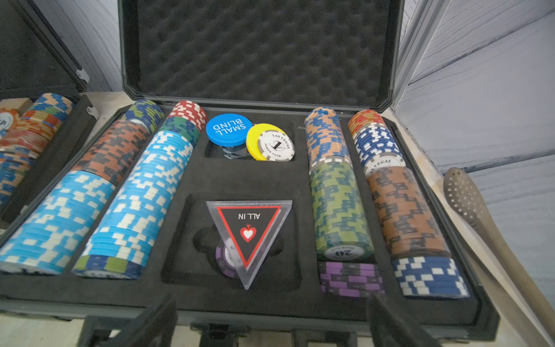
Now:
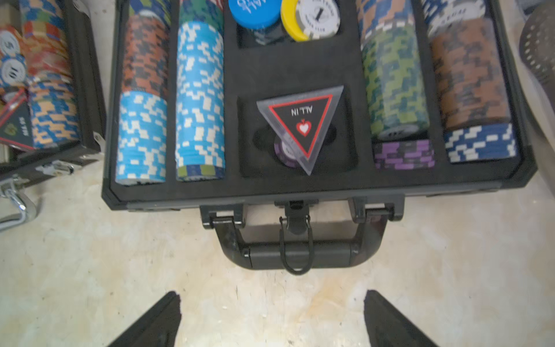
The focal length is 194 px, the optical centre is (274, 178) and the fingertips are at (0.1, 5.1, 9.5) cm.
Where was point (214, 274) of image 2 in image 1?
out of view
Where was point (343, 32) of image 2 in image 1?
[295, 160]
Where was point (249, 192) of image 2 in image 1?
[160, 305]
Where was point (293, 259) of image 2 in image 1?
out of view
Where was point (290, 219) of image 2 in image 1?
out of view
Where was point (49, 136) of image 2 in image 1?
out of view
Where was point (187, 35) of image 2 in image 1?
[158, 138]
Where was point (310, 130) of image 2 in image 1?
[253, 237]
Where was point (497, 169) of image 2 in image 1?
[456, 312]
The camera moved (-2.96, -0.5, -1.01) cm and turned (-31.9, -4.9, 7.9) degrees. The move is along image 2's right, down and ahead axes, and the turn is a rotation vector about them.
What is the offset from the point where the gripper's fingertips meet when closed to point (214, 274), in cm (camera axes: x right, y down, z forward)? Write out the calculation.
Match in image 1: out of view, so can't triangulate
Depth ≈ 19.4 cm
Right of the camera ≈ -6.1 cm
Down from the camera ≈ 8.9 cm
From the fingertips = (right, down, depth) - fingertips = (-6.1, 8.9, 19.4) - (0.1, 5.1, 9.5) = (-6.2, 3.8, 9.9) cm
Between the fingers? no
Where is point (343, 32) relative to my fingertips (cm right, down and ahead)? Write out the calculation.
Match in image 1: (295, 160)
Lens distortion: small
Without the rotation = (295, 160) rotated by (31.9, 4.9, -7.9) degrees = (308, 24)
Disparity in x = 308 - 343 = -35 px
Pixels from centre = 308 - 274 = 34 px
Depth = (focal length × move right - pixels from centre × move ahead) / disparity = (194 × (-2.96) - 34 × (-1.01)) / (-35) = (-574.24 - (-34.34)) / (-35) = -539.9 / (-35) = 15.4 cm
Right of the camera ≈ 5.4 cm
Down from the camera ≈ -10.8 cm
From the fingertips = (right, down, depth) - fingertips = (5.4, -10.8, 15.4) - (0.1, 5.1, 9.5) = (5.3, -15.9, 5.9) cm
Between the fingers? no
